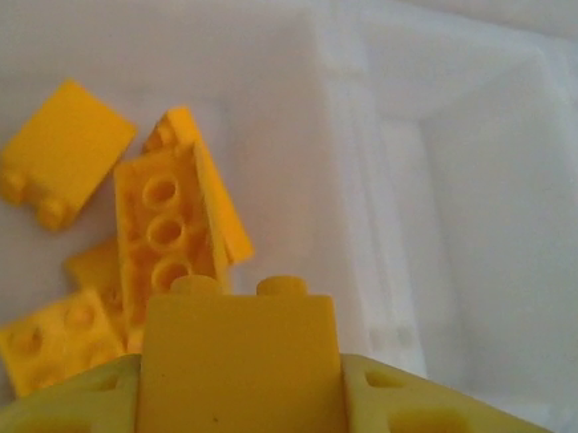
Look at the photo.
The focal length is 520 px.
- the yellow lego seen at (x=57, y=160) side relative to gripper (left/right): Left
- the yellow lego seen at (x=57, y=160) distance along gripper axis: 3.6 inches
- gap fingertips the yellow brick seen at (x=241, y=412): 0.6 inches
